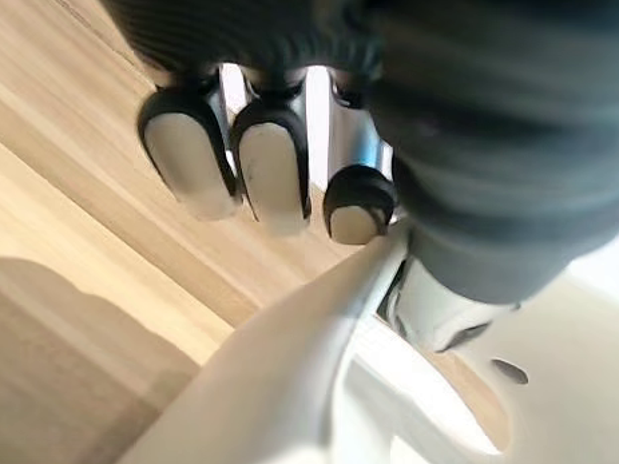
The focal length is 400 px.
estimated depth of point (108, 258):
105 mm.
measured depth of the slipper @ (519, 456):
149 mm.
point (234, 336) depth (from camera):
106 mm.
point (222, 345) range from camera:
104 mm.
